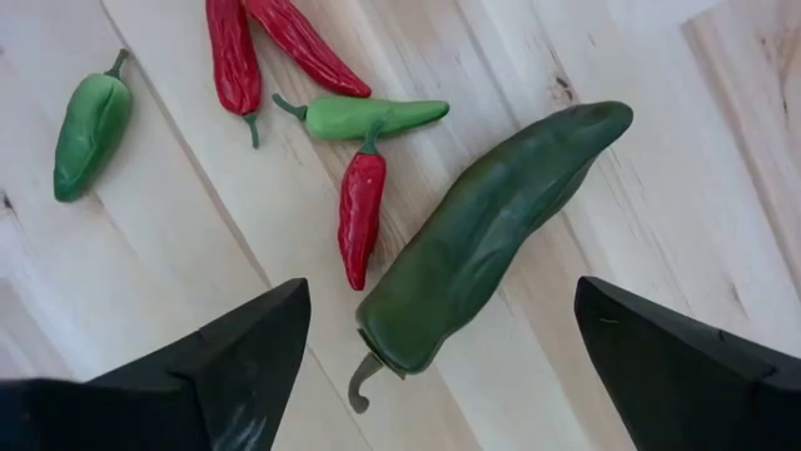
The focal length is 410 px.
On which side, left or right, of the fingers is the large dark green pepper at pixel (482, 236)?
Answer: right
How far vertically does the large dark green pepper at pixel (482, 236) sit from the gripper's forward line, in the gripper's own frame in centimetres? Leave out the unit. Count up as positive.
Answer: 0.3
